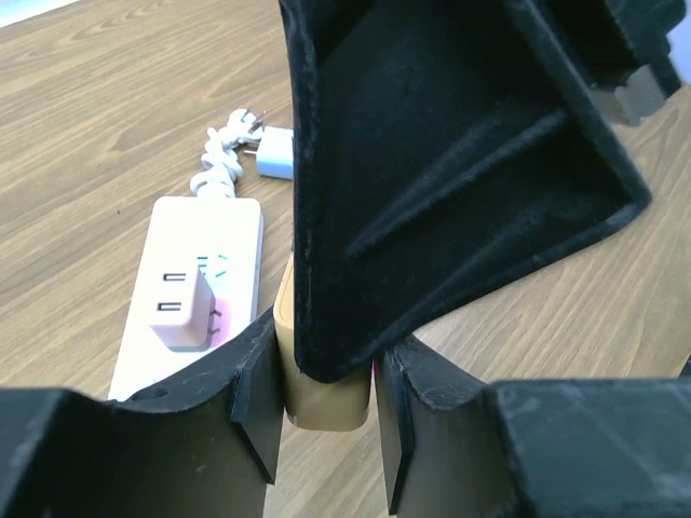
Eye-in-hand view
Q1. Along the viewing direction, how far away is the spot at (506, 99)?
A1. 7.3 cm.

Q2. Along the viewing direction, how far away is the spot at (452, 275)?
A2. 8.9 cm.

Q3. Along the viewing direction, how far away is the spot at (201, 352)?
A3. 26.0 cm.

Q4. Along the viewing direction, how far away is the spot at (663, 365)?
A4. 31.3 cm.

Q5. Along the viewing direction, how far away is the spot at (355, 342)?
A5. 9.8 cm.

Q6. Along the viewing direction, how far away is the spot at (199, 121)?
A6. 40.1 cm.

